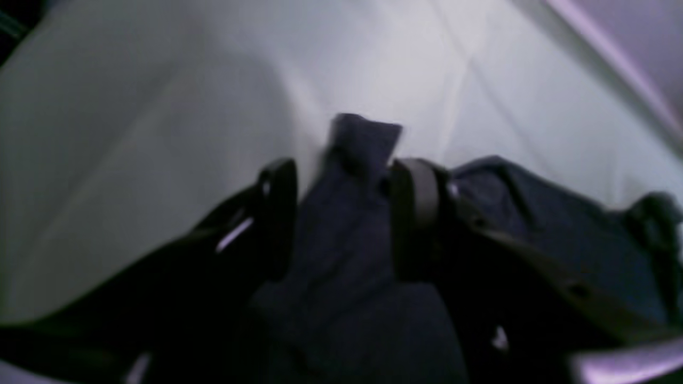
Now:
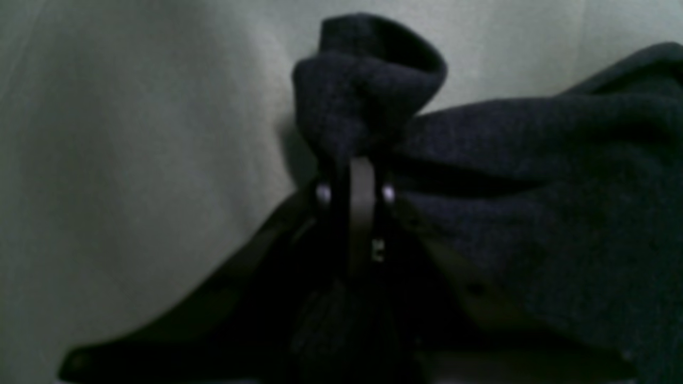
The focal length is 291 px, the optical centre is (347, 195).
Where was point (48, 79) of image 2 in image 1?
[192, 99]
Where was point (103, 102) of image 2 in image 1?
[222, 120]
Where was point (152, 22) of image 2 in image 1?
[255, 87]
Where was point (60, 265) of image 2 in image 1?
[183, 197]
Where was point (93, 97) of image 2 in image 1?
[217, 116]
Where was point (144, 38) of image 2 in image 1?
[249, 94]
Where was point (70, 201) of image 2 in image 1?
[195, 166]
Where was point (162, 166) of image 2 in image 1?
[248, 160]
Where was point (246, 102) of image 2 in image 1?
[296, 140]
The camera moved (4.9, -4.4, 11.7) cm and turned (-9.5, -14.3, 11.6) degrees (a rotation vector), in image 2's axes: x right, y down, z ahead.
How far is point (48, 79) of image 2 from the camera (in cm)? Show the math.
Same point in image 1: (192, 99)
Lens distortion: too large to triangulate
Depth by eye ≈ 12.3 cm
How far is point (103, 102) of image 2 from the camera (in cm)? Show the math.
Same point in image 1: (222, 120)
Lens distortion: small
Without the rotation = (222, 120) rotated by (9.5, 14.3, -11.6) degrees = (280, 94)
Shift in x = 280 - 103 = 177 px
Pixels from centre = 280 - 347 = -67 px
Depth = (focal length × move right - pixels from centre × move ahead) / shift = (291 × 4.9 - (-67) × 11.7) / 177 = (1425.9 - (-783.9)) / 177 = 2209.8 / 177 = 12.5 cm
